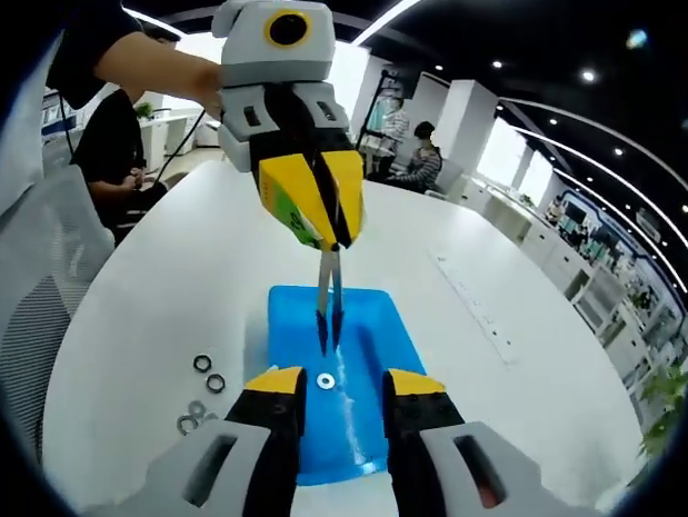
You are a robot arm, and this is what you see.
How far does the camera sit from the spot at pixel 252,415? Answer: 6.4 centimeters
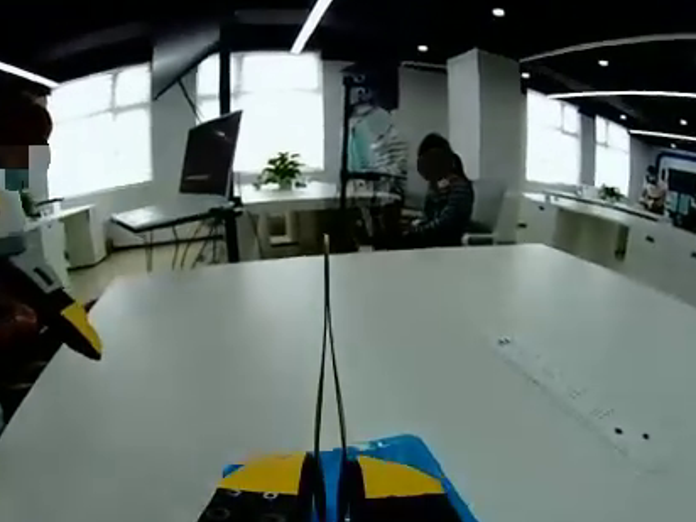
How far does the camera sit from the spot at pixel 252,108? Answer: 406.4 centimeters
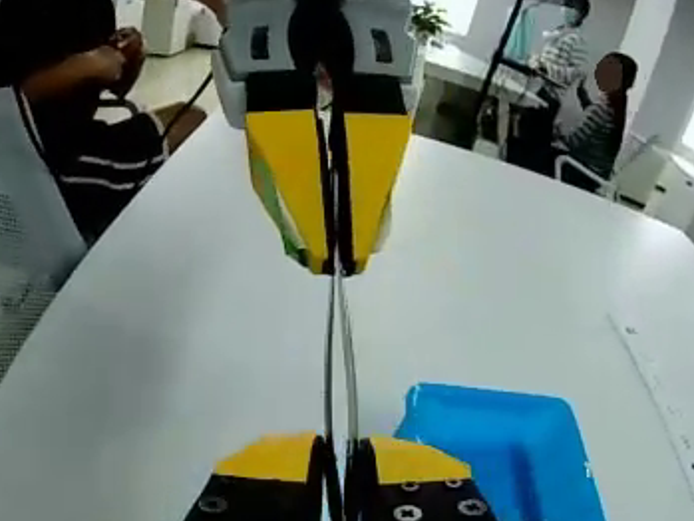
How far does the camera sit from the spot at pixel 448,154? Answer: 75.3 centimeters
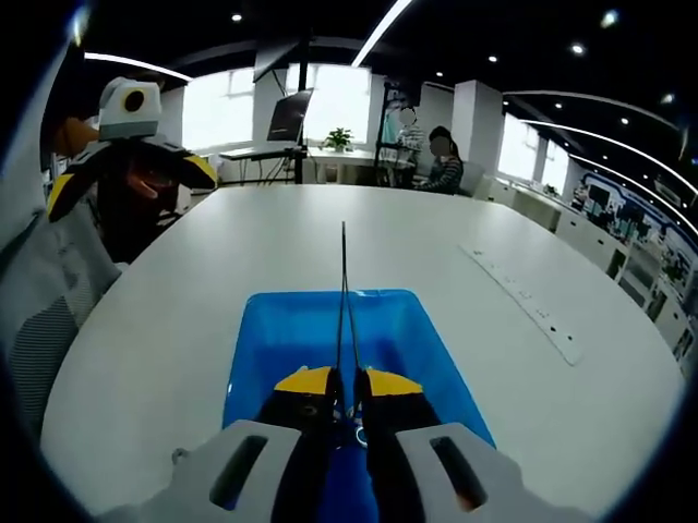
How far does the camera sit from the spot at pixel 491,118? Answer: 293.2 centimeters
